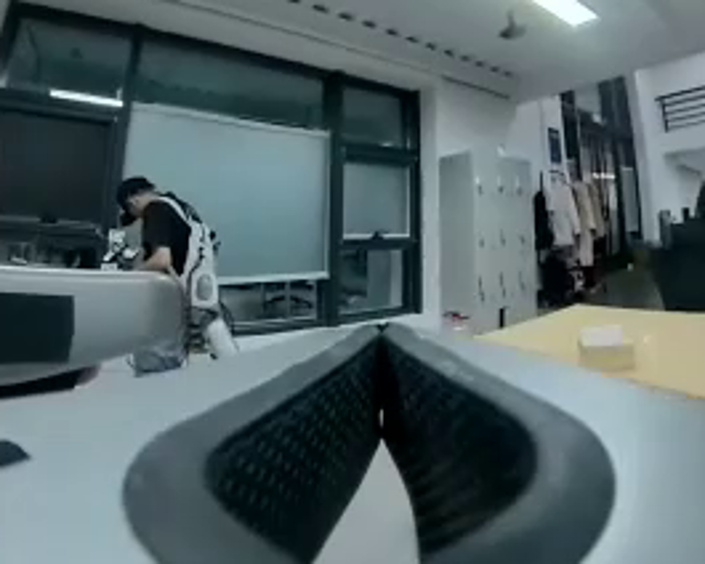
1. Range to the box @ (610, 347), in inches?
About 45.3 inches
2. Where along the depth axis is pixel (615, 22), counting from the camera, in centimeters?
About 243.6 centimeters
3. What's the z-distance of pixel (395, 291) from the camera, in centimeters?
About 394.6 centimeters
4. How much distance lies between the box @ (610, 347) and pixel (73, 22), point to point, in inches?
About 137.0 inches
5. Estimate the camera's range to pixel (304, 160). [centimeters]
About 320.1 centimeters
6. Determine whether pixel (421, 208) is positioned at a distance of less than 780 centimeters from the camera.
Yes
